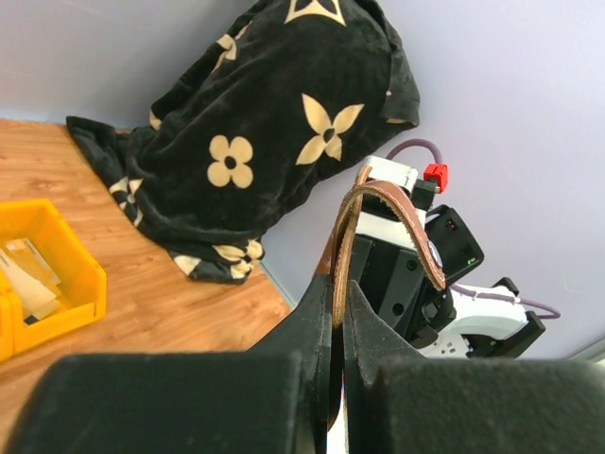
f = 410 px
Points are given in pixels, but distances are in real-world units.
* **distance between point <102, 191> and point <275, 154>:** 32.9 cm
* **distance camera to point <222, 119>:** 77.5 cm
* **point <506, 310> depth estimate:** 51.0 cm
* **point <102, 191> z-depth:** 79.7 cm
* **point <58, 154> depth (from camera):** 78.2 cm
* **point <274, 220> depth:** 90.6 cm
